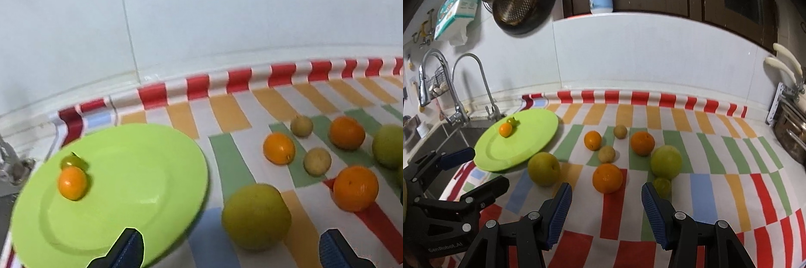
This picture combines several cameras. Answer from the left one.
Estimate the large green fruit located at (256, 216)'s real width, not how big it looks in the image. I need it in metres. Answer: ~0.046 metres
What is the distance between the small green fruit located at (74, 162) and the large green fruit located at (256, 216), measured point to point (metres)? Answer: ~0.214 metres
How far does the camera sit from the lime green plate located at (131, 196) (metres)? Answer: ~0.247 metres
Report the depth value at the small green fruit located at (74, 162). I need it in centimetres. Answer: ~26.1 centimetres
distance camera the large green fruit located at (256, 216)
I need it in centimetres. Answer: ~17.6 centimetres
